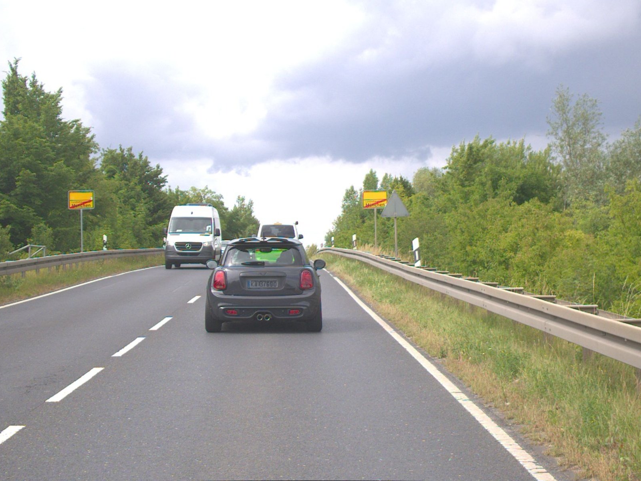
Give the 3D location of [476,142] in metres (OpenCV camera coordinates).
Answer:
(8.20, -5.09, 72.04)

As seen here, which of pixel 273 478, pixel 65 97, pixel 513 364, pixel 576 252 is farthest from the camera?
pixel 65 97

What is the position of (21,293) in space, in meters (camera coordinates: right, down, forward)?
(-6.66, 1.16, 30.50)

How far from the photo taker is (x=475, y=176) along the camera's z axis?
59.4 metres

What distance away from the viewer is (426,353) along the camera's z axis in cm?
1682

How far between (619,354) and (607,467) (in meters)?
2.34

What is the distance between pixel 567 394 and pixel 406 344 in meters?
7.06

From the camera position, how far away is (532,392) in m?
12.1

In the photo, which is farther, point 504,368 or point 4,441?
point 504,368

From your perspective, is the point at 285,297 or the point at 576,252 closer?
the point at 285,297

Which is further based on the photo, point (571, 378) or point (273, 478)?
point (571, 378)

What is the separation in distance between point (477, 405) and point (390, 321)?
11047mm

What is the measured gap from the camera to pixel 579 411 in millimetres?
10678

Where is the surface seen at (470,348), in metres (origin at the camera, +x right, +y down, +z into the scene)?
(1.74, 1.24, 15.88)

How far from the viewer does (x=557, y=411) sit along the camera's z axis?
10917 mm

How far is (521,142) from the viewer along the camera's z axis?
73.1 metres

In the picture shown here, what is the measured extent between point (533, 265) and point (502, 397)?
14478 mm

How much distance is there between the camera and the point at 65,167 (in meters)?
56.5

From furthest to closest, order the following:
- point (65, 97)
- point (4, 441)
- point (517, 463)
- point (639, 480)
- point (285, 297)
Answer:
point (65, 97), point (285, 297), point (4, 441), point (517, 463), point (639, 480)

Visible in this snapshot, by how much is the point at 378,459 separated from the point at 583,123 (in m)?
47.2

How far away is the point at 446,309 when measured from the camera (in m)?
22.4

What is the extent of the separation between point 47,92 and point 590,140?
22.8m

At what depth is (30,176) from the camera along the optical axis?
183ft
